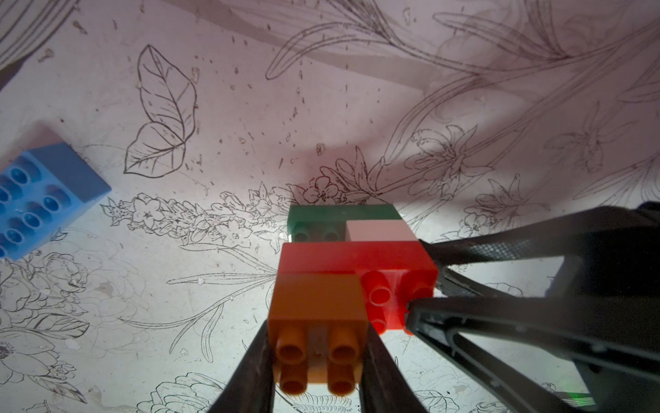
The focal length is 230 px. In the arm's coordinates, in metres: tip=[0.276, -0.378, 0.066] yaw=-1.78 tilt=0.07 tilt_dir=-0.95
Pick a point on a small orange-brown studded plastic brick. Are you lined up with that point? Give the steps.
Small orange-brown studded plastic brick: at (317, 317)
Where the gripper would land: (319, 334)
Gap right in the image ≈ -0.001 m
Gap up in the image ≈ 0.025 m
Image right, in the arm's axes = (cos(yaw), sin(yaw)) = (cos(-1.78), sin(-1.78)) = (-0.208, -0.978)
Image up, in the arm's axes = (-sin(yaw), cos(yaw)) = (0.978, -0.208)
Move = gap right × image right + gap up × image up = -0.001 × (-0.208, -0.978) + 0.025 × (0.978, -0.208) = (0.025, -0.004) m
New position = tip + move = (0.276, -0.378) + (0.025, -0.004) = (0.301, -0.382) m
Distance to move = √(0.025² + (-0.004)²) = 0.025 m
Lined up (within 0.02 m)? 0.025 ≥ 0.02, so no
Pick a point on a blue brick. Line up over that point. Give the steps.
Blue brick: at (51, 187)
Where the gripper would land: (319, 334)
Gap right in the image ≈ -0.127 m
Gap up in the image ≈ 0.047 m
Image right, in the arm's axes = (cos(yaw), sin(yaw)) = (cos(-1.78), sin(-1.78)) = (-0.208, -0.978)
Image up, in the arm's axes = (-sin(yaw), cos(yaw)) = (0.978, -0.208)
Move = gap right × image right + gap up × image up = -0.127 × (-0.208, -0.978) + 0.047 × (0.978, -0.208) = (0.072, 0.114) m
New position = tip + move = (0.276, -0.378) + (0.072, 0.114) = (0.348, -0.264) m
Distance to move = √(0.072² + 0.114²) = 0.135 m
Lined up already (within 0.02 m)? 0.135 ≥ 0.02, so no
